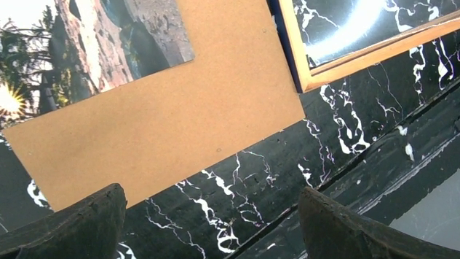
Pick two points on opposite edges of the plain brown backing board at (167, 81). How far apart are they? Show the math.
True span ≈ 30.3 cm
Edges: (19, 158), (274, 27)
Span in pixels = √((274 − 19)² + (158 − 27)²) = 287 px
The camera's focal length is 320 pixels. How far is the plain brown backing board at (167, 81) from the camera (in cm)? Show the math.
Depth = focal length × true span ÷ span in pixels = 320 × 30.3 ÷ 287 = 33.8 cm
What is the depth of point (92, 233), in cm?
10.9
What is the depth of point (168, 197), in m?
0.366
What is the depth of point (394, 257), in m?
0.071
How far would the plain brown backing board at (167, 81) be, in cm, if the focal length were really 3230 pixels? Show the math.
Depth = focal length × true span ÷ span in pixels = 3230 × 30.3 ÷ 287 = 341.0 cm
